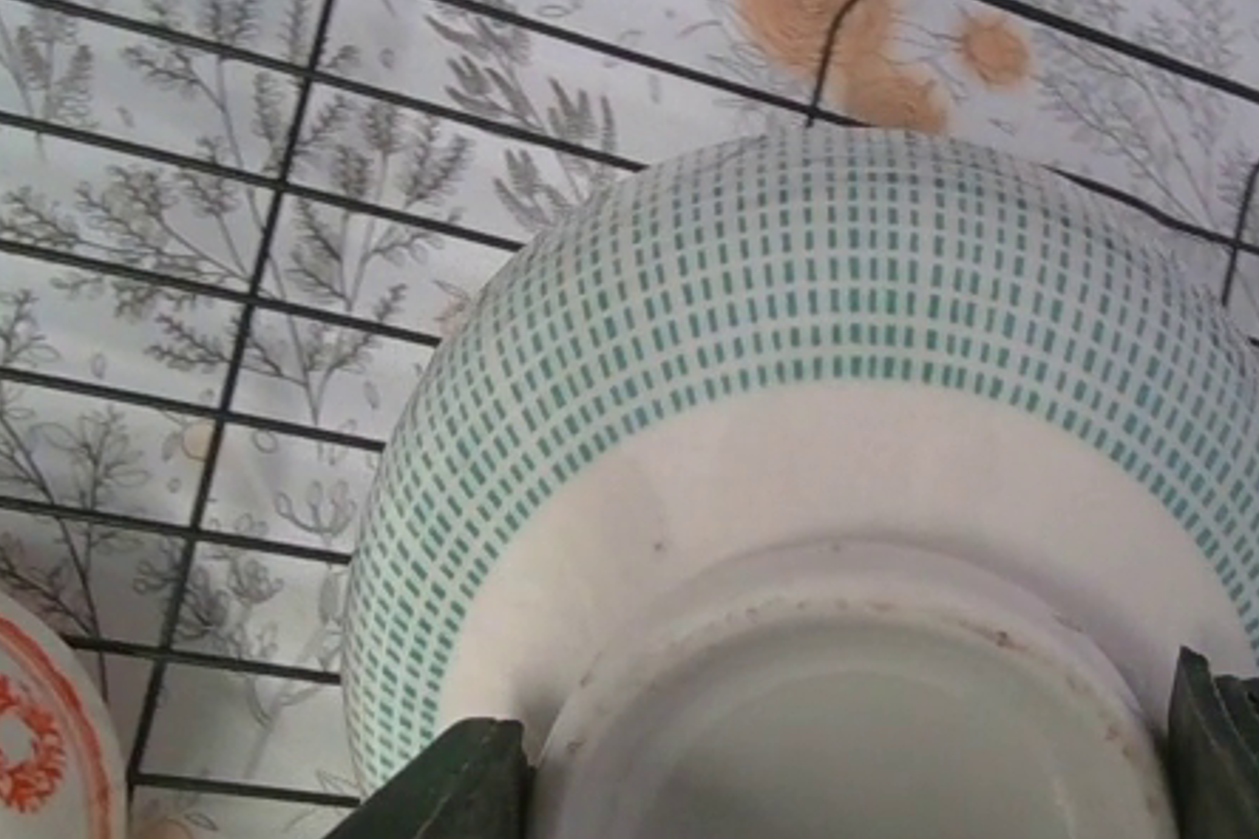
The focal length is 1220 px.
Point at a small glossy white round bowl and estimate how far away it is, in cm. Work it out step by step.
Location: (857, 834)
Opposite edges: (537, 780), (1164, 780)
Apparent size = 1164 - 537 = 627 px
True size ≈ 4.4 cm
Distance from the camera = focal length · true size / apparent size = 1220 · 4.4 / 627 = 8.6 cm
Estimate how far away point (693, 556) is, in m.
0.091
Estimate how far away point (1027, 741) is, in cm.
8.5
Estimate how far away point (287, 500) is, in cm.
29.0
